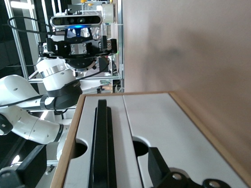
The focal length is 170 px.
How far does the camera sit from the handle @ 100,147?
around 181 mm
